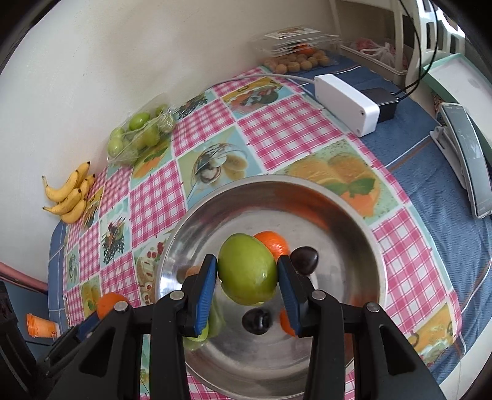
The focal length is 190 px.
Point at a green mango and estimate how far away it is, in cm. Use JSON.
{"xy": [247, 272], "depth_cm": 10.4}
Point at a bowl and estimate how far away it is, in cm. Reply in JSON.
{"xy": [347, 212], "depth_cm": 14.9}
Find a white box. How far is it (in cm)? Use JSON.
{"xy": [347, 102], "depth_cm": 18.9}
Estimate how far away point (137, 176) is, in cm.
33.2
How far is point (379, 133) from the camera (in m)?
0.20
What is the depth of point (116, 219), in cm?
31.3
